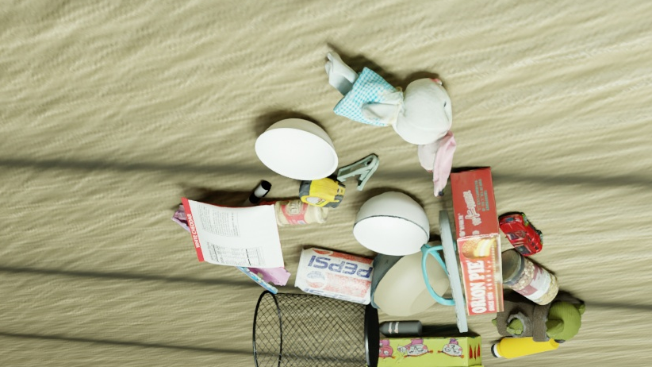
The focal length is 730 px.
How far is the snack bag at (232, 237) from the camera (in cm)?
113.3
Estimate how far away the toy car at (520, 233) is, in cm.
110.9
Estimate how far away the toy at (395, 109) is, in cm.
86.3
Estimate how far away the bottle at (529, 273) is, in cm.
120.1
